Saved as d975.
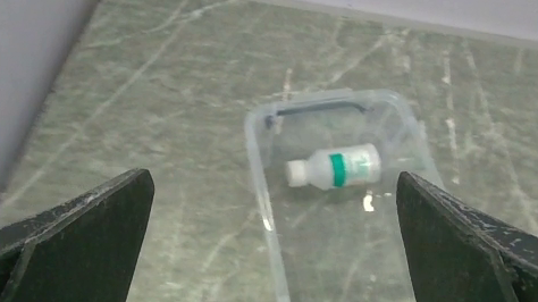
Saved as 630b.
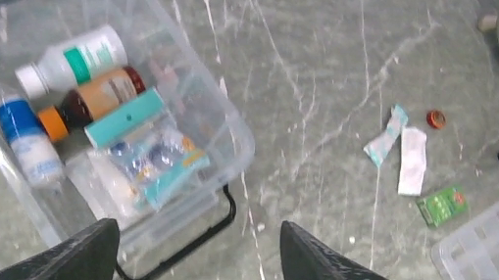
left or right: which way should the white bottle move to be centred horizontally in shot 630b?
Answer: right
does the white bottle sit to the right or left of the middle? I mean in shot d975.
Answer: right
